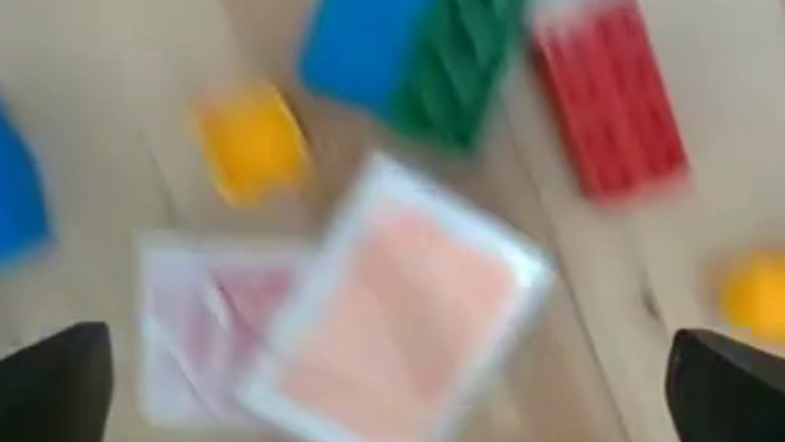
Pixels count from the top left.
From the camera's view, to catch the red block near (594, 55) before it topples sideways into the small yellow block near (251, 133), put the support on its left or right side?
Left
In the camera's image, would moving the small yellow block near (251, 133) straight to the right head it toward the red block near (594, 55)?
Yes
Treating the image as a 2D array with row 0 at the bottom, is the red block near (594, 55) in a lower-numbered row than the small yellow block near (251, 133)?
No
